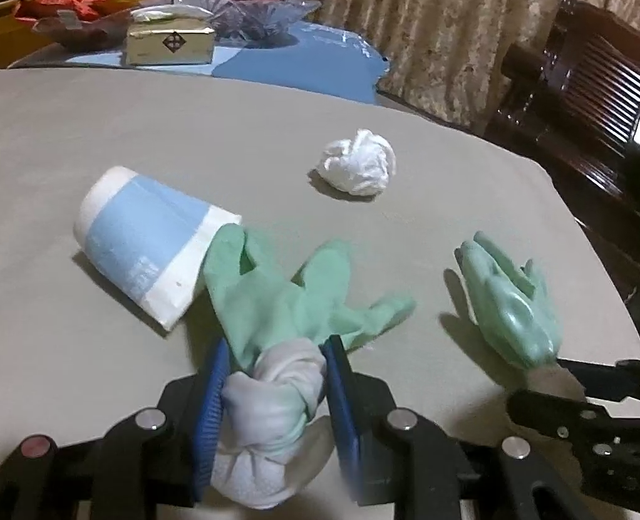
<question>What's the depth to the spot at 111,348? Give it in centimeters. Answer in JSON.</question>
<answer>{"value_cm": 15.8}</answer>
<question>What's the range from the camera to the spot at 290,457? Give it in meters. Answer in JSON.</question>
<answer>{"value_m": 0.098}</answer>
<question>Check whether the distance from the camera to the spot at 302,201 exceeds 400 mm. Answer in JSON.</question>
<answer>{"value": false}</answer>
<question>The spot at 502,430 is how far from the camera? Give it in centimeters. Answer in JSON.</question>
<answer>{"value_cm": 17.2}</answer>
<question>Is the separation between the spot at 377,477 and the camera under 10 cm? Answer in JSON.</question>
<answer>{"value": true}</answer>
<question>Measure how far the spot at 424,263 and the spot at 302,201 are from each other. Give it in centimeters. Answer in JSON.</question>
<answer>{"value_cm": 9.5}</answer>
